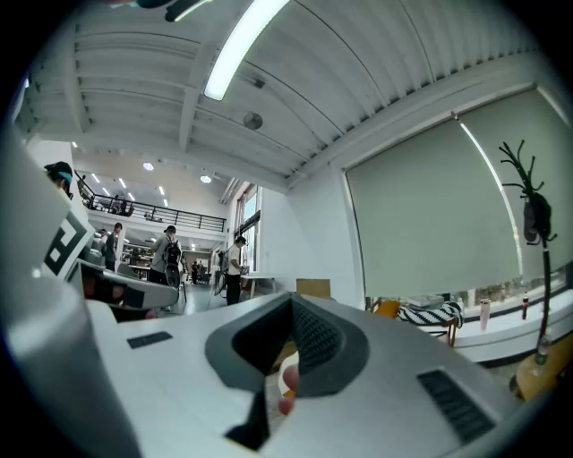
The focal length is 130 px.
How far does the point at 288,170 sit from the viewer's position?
2.376m

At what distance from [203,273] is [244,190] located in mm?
4610

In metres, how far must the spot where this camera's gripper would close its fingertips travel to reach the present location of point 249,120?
1.481

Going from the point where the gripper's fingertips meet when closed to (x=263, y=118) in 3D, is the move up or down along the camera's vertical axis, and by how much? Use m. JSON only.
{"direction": "up", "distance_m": 1.406}

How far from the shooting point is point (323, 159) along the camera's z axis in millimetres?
1880

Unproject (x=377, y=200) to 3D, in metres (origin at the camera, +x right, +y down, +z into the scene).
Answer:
(1.044, -0.355, 1.479)

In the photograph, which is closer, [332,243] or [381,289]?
[381,289]

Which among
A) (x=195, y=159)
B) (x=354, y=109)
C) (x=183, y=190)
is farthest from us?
(x=183, y=190)

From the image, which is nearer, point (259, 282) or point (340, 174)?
point (340, 174)

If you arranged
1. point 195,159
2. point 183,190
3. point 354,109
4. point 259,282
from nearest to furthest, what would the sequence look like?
point 354,109
point 195,159
point 259,282
point 183,190

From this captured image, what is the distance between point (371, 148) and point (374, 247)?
1.255 m

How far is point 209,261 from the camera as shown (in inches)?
256.63

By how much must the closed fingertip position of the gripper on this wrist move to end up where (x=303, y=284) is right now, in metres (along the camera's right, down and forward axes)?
(0.187, 0.760, 1.803)

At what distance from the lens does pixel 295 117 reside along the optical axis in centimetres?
137.6

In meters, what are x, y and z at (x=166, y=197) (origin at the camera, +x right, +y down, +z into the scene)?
(-5.986, -1.566, 5.063)

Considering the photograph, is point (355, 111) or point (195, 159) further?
point (195, 159)

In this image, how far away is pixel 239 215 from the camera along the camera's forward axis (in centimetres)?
612.8

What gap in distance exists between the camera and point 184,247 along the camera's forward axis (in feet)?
19.110

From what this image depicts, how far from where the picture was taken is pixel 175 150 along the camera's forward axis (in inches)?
53.38

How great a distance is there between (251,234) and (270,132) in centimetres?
359.1

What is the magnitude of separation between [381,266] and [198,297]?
4.203 metres

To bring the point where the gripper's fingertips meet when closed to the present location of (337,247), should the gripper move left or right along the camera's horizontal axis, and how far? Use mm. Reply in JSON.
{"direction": "right", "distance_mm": 579}

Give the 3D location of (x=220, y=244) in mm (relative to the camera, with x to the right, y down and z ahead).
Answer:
(-3708, 777, 6585)

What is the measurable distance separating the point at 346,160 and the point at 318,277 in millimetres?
1683

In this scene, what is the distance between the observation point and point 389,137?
48.73 inches

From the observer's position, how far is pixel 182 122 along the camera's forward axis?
3.381 ft

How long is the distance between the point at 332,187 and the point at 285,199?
1141 millimetres
